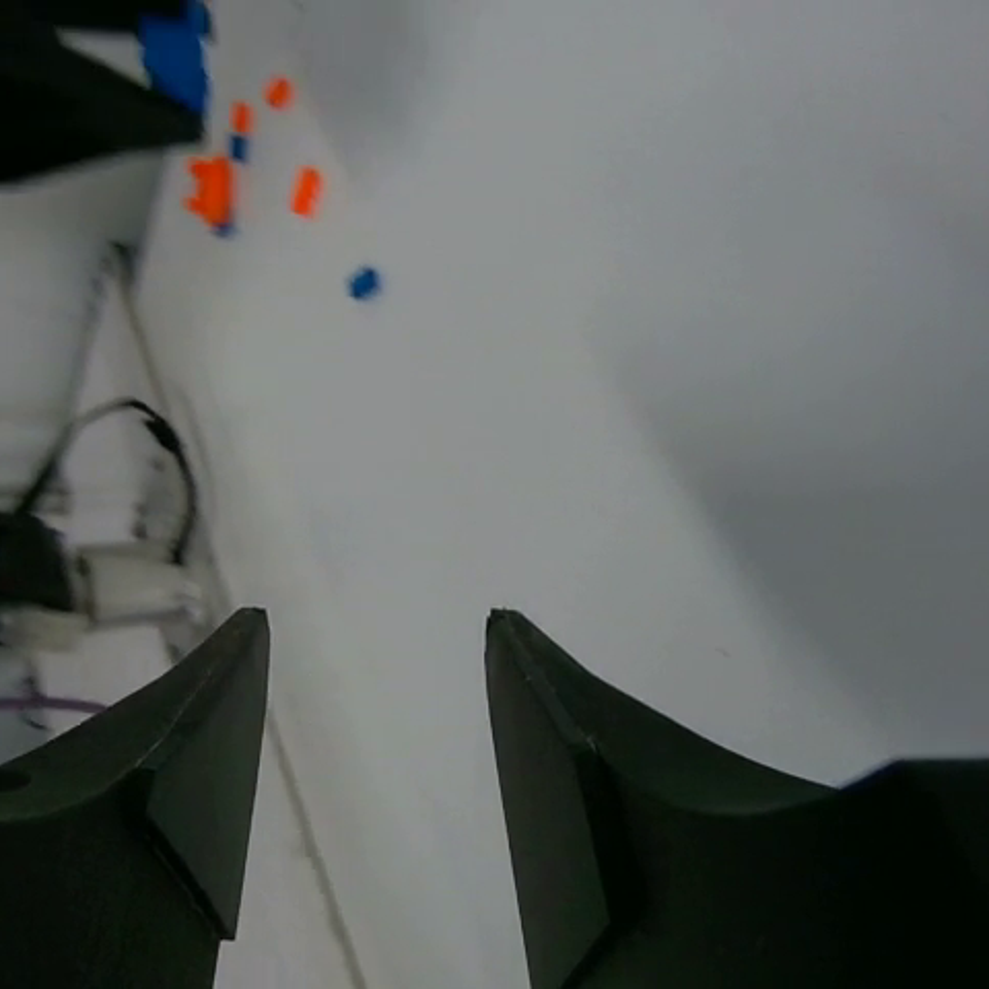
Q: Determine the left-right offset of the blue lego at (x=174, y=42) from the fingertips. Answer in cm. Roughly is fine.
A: Left 7 cm.
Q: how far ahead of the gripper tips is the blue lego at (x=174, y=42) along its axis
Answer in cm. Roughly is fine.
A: 21 cm.
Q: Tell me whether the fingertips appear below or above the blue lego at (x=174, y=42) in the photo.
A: Below.
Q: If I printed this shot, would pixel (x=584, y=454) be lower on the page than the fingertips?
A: No.
